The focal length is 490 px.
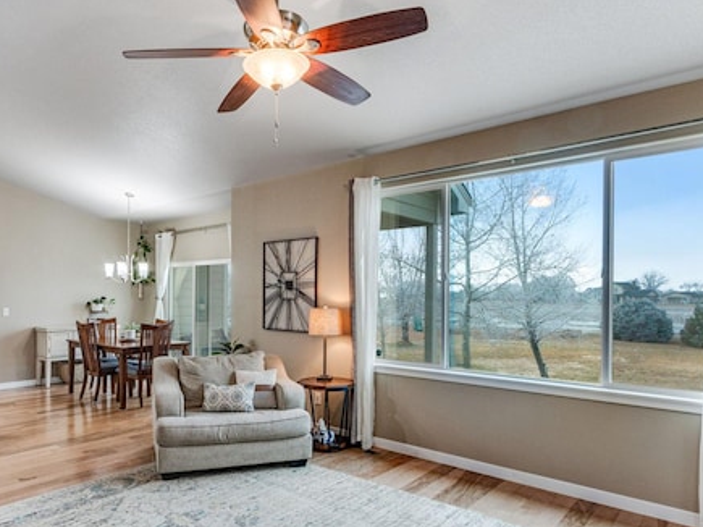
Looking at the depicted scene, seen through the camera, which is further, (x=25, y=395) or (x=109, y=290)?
(x=109, y=290)

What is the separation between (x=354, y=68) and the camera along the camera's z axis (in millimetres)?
3473

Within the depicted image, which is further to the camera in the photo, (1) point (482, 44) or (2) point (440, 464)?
(2) point (440, 464)

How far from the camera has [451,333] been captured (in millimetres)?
4368

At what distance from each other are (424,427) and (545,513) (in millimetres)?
1211

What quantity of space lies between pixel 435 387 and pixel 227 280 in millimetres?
3906

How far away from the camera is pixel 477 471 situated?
13.2 ft

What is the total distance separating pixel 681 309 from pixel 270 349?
375cm

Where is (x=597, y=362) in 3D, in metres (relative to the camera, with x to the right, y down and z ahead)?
(1.71, 0.71, 3.68)

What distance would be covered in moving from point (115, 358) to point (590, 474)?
5698 millimetres

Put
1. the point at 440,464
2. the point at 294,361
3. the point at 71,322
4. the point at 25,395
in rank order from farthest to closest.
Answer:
the point at 71,322 → the point at 25,395 → the point at 294,361 → the point at 440,464

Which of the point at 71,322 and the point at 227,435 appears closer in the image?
the point at 227,435

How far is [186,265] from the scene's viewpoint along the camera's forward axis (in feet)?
25.3

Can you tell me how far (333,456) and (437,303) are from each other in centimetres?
163

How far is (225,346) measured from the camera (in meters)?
5.67

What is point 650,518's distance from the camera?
3.31 metres

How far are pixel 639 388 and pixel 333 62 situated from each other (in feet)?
9.81

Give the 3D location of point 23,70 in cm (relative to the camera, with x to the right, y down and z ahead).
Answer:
(-269, -158, 385)

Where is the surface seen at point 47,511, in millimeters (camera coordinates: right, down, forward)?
(-1951, 1594, 2903)

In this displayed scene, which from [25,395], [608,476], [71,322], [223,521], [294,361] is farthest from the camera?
[71,322]

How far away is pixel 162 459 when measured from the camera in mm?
3486

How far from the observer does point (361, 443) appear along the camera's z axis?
4538 mm

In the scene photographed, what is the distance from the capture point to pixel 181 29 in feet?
10.6
